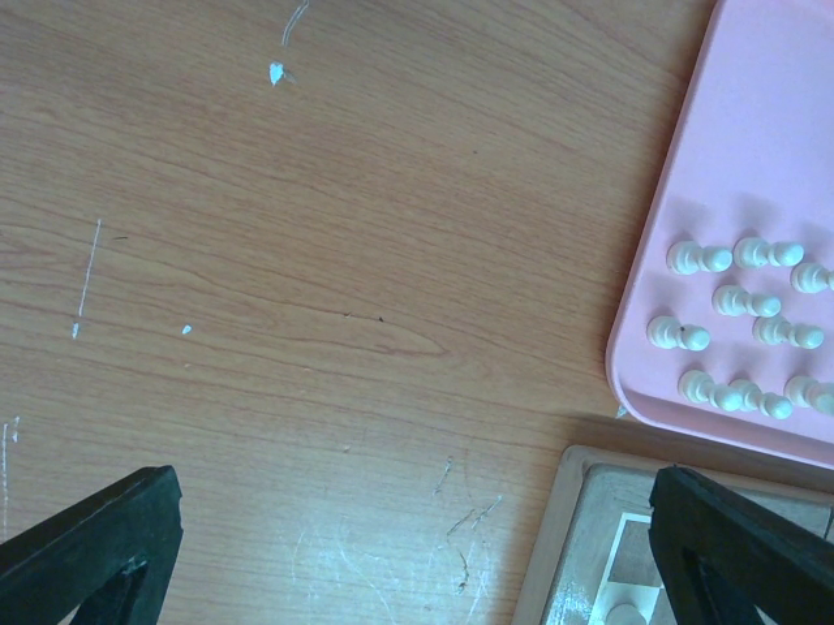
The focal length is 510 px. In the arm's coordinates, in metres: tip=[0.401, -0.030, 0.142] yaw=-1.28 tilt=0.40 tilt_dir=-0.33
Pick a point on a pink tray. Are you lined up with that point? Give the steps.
Pink tray: pixel (748, 172)
Spot straight below the gripper: (344, 364)
Offset right in the image: about 0.198 m
Offset up in the image: about 0.087 m
Image right, in the arm's axes = (cos(yaw), sin(yaw)) = (cos(-1.28), sin(-1.28)) = (0.287, -0.958)
Image up, in the arm's axes = (-sin(yaw), cos(yaw)) = (0.958, 0.287)
Move = offset right * image right + offset up * image up = 0.198 * (0.287, -0.958) + 0.087 * (0.958, 0.287) = (0.140, -0.165) m
Target = tip + move = (0.401, -0.030) + (0.140, -0.165) = (0.541, -0.195) m
Distance to move = sqrt(0.140^2 + (-0.165)^2) = 0.216 m
Lined up (within 0.02 m)? 0.216 >= 0.02, so no
